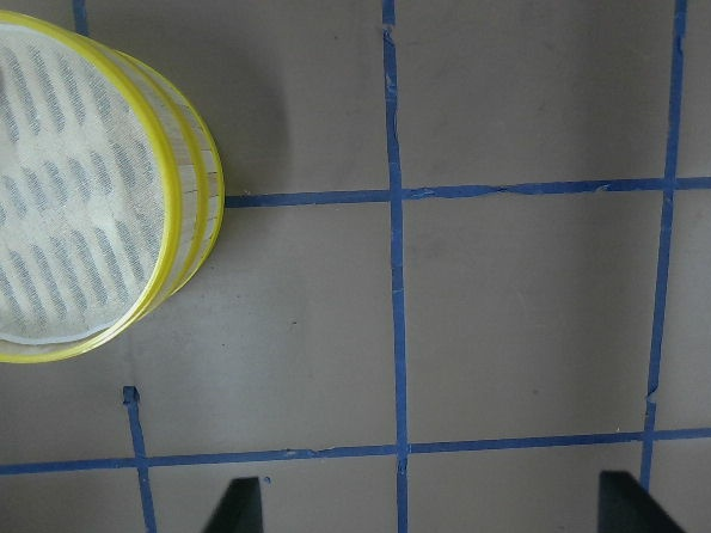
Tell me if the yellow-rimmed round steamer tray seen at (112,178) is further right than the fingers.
Nope.
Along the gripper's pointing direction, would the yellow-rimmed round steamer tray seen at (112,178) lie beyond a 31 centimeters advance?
Nope.
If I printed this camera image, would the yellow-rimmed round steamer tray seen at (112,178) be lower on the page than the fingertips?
Nope.
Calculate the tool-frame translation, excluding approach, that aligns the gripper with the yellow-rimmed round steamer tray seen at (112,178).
Left 19.8 centimeters / up 10.7 centimeters.
